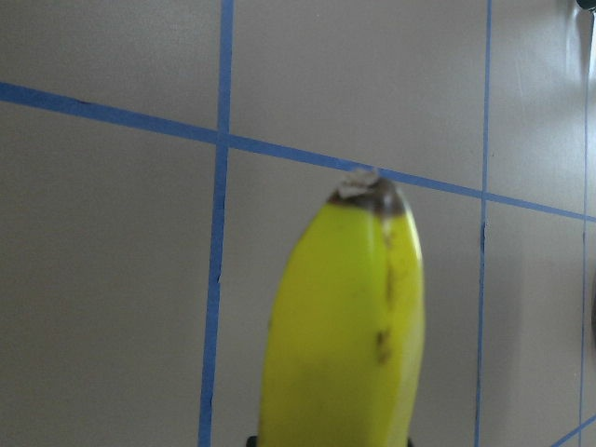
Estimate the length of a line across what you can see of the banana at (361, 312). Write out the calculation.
Physical size ~ 3.8 cm
Opposite edges: (273, 305), (424, 318)
Size in pixels = sqrt((424 - 273)**2 + (318 - 305)**2) = 152 px
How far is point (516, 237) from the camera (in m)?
0.629
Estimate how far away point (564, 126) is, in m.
0.748
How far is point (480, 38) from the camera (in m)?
0.558
